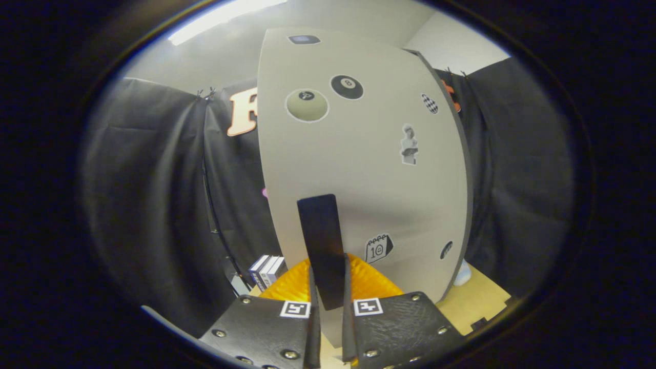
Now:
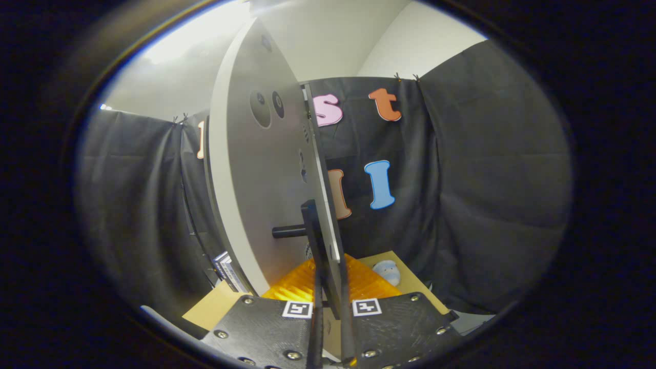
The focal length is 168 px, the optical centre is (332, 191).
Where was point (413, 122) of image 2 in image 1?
[470, 116]
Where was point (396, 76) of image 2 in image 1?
[448, 70]
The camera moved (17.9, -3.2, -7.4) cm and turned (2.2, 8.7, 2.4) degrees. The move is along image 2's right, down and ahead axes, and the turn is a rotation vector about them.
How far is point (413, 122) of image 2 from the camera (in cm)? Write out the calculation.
Same point in image 1: (470, 116)
Lens distortion: too large to triangulate
Depth by eye: about 78.8 cm
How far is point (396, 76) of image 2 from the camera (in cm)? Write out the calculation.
Same point in image 1: (448, 70)
Lens distortion: too large to triangulate
Depth by eye: about 77.2 cm
